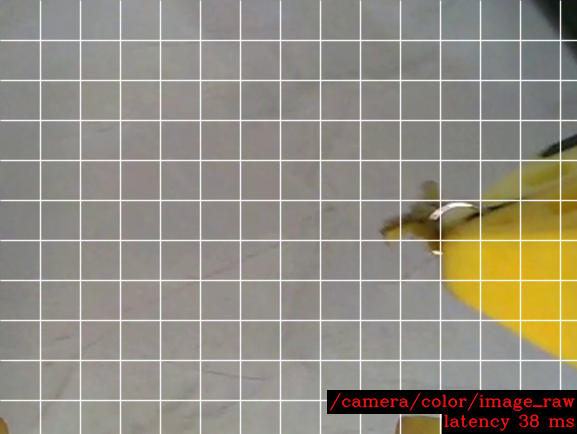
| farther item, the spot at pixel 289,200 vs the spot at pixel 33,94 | The spot at pixel 289,200. |
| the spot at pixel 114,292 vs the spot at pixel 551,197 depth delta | 109 mm. |
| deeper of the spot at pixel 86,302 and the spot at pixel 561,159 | The spot at pixel 86,302. |
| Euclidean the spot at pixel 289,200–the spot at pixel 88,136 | 107 mm. |
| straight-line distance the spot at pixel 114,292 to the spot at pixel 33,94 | 96 mm. |
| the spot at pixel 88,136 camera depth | 279 mm. |
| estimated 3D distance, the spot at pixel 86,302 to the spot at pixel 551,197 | 171 mm. |
